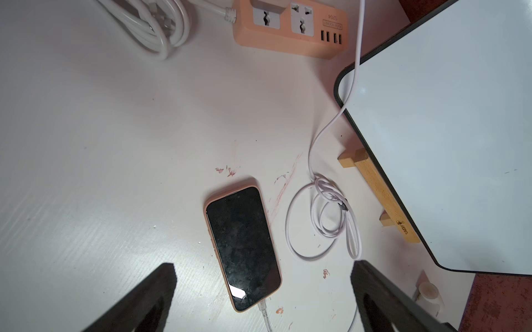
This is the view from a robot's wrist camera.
Test item: indicate whether the peach power strip at (x=288, y=31) is located left or right of the gripper.
Right
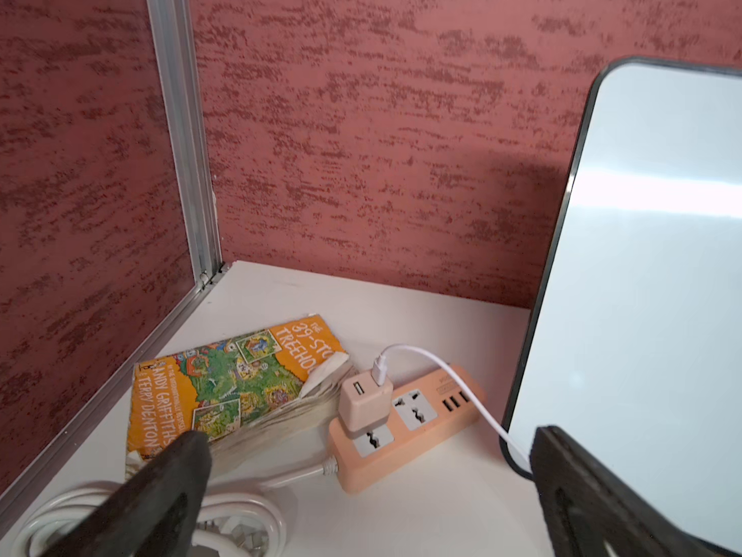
Test item: indicate whether the peach power strip is located left or right of the gripper.
Right
